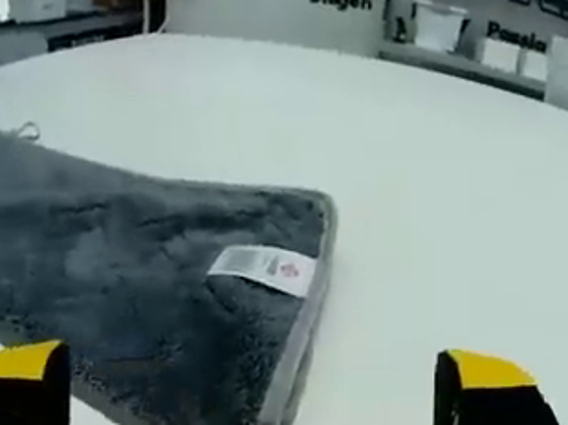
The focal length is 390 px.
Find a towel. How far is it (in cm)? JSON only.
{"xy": [94, 261], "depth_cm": 20.4}
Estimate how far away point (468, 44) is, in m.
2.219
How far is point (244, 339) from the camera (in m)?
0.155
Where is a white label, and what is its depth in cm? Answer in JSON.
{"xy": [262, 266], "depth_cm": 19.4}
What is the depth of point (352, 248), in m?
0.254
